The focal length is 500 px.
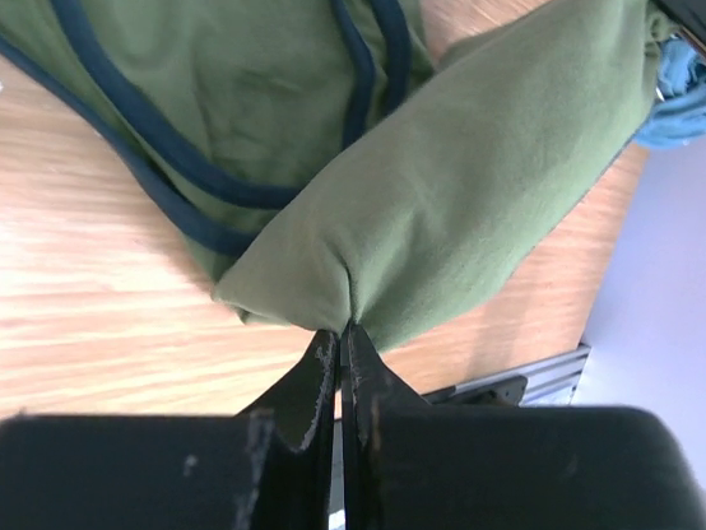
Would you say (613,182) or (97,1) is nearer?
(97,1)

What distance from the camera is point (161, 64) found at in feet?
0.808

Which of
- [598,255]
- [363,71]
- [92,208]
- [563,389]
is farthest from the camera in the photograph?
[563,389]

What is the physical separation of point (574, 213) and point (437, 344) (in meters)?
0.256

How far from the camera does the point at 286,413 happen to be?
0.077 meters

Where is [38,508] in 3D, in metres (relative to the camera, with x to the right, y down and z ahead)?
(-0.019, 0.015, 0.030)

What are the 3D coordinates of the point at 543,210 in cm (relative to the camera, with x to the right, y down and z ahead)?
(6.9, -2.0, 18.1)

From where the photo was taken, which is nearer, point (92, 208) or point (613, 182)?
point (92, 208)

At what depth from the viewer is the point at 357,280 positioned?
14.2cm

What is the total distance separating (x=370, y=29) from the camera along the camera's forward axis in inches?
12.03

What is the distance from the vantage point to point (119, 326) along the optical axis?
0.916ft

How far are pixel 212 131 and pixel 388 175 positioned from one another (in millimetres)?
147

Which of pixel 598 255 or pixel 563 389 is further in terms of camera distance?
pixel 563 389

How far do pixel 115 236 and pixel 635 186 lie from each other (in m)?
0.702

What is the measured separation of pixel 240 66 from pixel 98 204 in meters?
0.105

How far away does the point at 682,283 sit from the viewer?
2.307 ft

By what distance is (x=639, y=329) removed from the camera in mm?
750

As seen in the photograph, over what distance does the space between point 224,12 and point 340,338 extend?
0.689 feet

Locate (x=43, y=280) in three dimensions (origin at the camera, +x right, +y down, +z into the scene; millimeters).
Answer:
(-153, 8, 245)

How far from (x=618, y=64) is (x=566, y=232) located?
0.458 m

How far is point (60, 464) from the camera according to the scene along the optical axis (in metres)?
0.031

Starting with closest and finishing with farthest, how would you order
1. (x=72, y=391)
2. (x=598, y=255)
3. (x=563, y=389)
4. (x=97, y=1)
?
(x=97, y=1) → (x=72, y=391) → (x=598, y=255) → (x=563, y=389)

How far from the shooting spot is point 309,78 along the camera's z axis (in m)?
0.302
